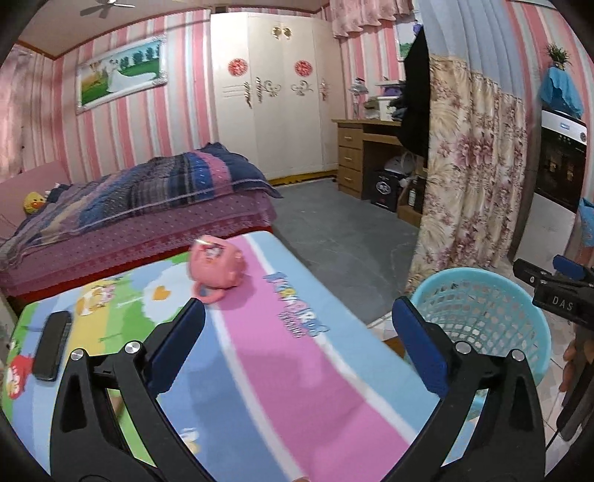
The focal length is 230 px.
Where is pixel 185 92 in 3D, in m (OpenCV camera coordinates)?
(-1.375, -1.767, 2.170)

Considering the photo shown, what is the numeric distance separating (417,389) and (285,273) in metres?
0.260

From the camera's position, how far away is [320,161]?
106.03 inches

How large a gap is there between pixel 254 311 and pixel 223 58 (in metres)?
2.490

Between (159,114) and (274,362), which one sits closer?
(274,362)

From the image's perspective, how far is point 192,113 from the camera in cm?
234.0

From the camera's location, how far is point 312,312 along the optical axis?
0.953 feet

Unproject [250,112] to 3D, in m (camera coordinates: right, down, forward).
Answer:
(-0.481, -1.289, 2.116)

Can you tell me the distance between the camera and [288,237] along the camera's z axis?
59.11 inches

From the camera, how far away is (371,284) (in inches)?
41.48

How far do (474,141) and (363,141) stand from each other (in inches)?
52.08

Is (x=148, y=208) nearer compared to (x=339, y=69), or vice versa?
(x=148, y=208)

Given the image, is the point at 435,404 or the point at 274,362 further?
the point at 274,362

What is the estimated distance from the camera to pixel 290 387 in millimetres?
199

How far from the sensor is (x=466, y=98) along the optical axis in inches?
17.38

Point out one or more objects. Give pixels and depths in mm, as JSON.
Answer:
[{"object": "basket", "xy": [483, 315], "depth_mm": 300}, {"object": "table", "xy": [282, 389], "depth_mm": 197}]

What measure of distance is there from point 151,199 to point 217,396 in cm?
96.8

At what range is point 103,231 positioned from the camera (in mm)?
797
